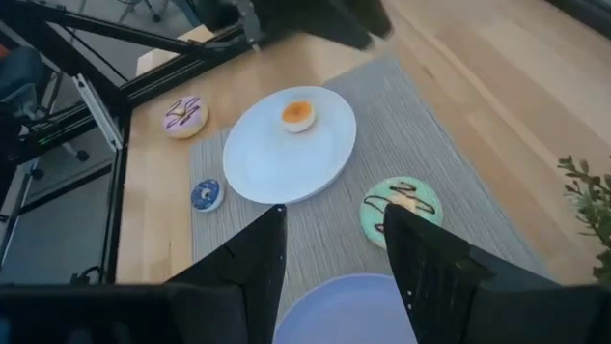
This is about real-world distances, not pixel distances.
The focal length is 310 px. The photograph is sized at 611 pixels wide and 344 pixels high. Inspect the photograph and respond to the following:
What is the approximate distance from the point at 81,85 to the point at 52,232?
172.2cm

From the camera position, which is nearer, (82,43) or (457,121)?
(457,121)

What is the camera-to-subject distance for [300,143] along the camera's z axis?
451mm

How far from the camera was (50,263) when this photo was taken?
1.691m

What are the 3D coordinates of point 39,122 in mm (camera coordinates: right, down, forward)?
(-590, -110, 691)

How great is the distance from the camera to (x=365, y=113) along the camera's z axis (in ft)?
1.471

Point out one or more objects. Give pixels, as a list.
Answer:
- green-white donut (402,203)

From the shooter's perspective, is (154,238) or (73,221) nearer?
(154,238)

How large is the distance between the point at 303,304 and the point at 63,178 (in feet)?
7.939

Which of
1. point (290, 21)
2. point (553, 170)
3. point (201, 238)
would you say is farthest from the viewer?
point (201, 238)

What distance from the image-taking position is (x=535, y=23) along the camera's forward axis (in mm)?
435

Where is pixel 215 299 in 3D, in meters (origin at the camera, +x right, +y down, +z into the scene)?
(-0.015, 0.022, 0.053)

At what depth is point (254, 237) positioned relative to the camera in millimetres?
80

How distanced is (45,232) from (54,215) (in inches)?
4.09

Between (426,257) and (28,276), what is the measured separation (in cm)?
230.4

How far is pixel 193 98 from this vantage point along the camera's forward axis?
552mm

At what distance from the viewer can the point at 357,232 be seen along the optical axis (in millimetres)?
360

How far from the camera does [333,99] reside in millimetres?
459
